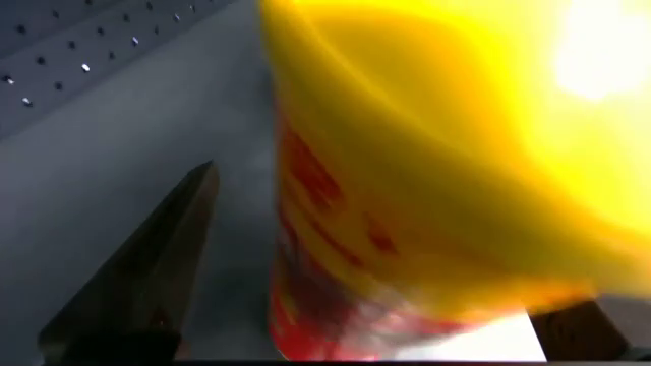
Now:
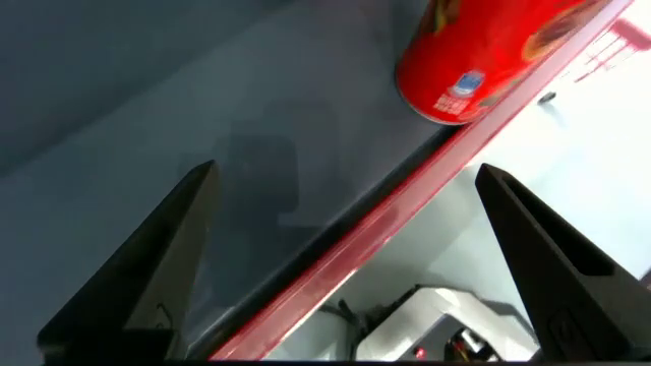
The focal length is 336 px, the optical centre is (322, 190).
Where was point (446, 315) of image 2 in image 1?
out of view
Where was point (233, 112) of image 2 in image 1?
out of view
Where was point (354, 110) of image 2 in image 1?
out of view
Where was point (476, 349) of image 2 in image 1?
out of view
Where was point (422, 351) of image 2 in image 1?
out of view
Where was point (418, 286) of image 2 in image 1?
out of view
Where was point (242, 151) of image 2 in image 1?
out of view
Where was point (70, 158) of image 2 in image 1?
out of view
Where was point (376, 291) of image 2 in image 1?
out of view
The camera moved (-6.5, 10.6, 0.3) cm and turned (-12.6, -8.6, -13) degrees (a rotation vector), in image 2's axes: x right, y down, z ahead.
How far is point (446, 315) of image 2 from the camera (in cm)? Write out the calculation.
Match in image 1: out of view, so can't triangulate
Depth ≈ 88.0 cm
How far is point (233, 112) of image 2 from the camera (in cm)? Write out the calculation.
Match in image 1: out of view, so can't triangulate
Depth ≈ 20.4 cm
